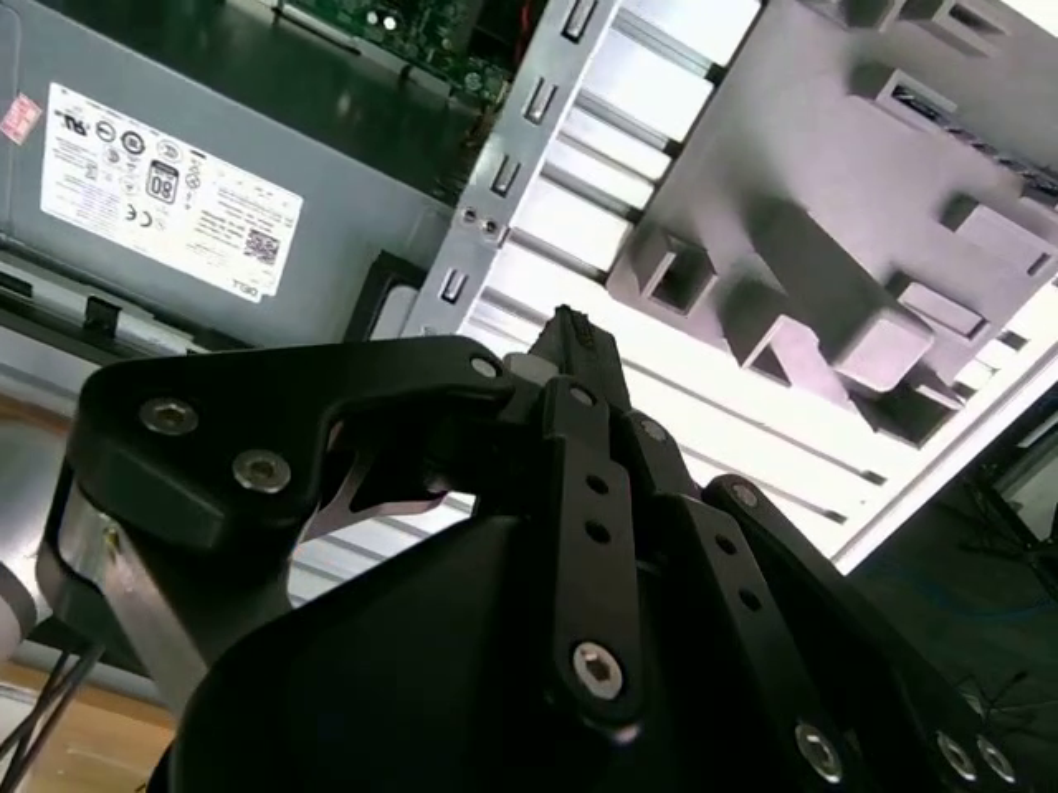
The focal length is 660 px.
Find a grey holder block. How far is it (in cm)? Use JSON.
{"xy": [872, 339], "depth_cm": 23.1}
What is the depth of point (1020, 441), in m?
1.254
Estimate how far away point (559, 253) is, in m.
0.372
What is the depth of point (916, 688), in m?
0.088
